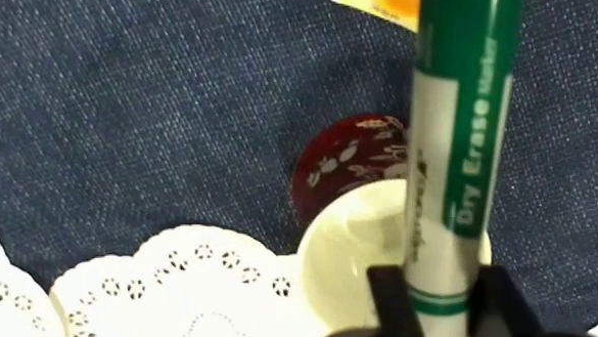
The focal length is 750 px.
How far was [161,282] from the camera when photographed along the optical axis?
1.480 feet

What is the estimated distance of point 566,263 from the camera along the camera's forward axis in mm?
458

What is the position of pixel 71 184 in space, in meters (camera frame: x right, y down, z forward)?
(-0.129, 0.010, 0.425)

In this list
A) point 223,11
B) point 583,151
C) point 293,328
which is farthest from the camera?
point 293,328

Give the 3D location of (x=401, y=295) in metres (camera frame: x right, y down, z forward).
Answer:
(0.021, 0.026, 0.149)

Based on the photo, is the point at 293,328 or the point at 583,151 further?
the point at 293,328

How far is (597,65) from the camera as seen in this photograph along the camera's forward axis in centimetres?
40.9

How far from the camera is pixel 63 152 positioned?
16.41 inches

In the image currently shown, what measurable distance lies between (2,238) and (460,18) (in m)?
0.376

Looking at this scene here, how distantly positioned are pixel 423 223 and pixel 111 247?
325 mm

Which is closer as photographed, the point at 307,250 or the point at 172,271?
the point at 307,250

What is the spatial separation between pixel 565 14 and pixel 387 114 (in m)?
0.104

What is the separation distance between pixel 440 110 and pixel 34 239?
357mm

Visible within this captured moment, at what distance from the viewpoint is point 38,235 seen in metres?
0.437

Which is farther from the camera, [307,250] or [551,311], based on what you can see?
[551,311]

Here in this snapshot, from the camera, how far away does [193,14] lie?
390mm

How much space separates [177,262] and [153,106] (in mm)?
97

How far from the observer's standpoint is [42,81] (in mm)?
401

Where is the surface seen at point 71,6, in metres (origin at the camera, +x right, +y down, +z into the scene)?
(-0.115, -0.081, 0.386)

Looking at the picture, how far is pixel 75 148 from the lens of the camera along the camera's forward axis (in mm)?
416

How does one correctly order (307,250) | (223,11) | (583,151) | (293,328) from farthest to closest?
(293,328)
(583,151)
(223,11)
(307,250)

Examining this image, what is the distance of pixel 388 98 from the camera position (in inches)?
16.19

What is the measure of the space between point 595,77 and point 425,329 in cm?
29.4
